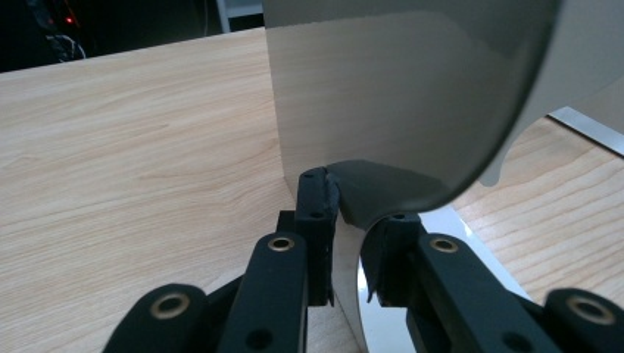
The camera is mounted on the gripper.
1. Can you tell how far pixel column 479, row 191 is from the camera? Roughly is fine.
Roughly 20 centimetres.
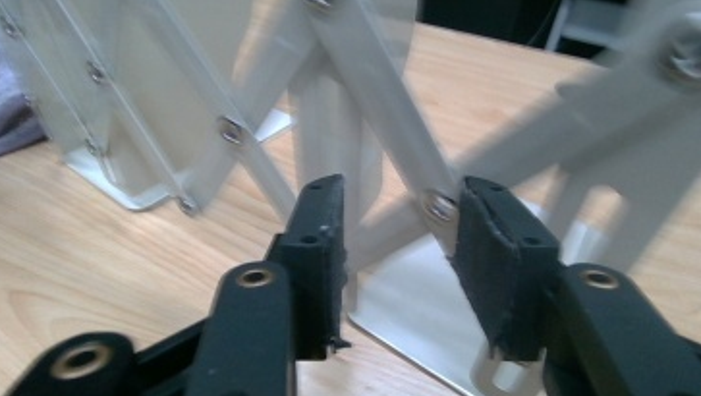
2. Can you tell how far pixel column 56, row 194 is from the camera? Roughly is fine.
Roughly 26 centimetres.
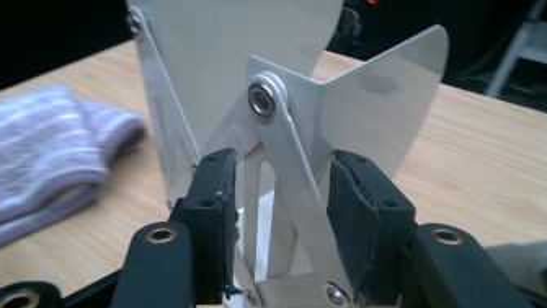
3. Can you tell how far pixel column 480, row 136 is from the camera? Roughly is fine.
Roughly 35 centimetres.
